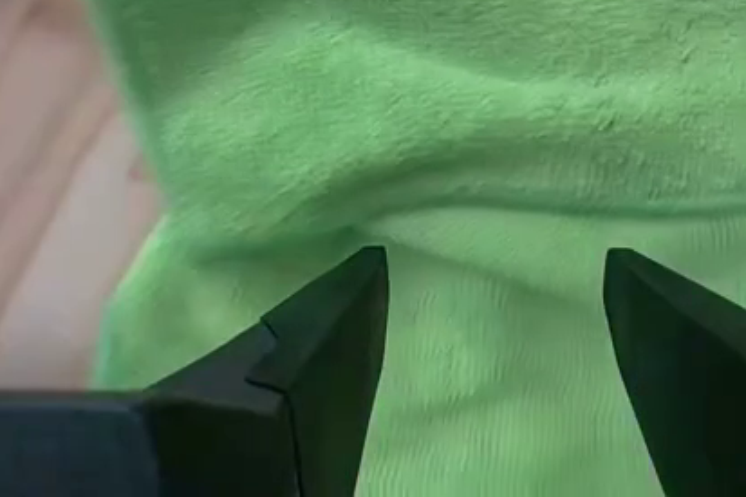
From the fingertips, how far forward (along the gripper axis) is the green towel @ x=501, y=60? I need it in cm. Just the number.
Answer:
5.1
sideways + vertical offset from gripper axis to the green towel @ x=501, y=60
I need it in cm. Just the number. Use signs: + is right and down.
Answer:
[0.2, -3.3]
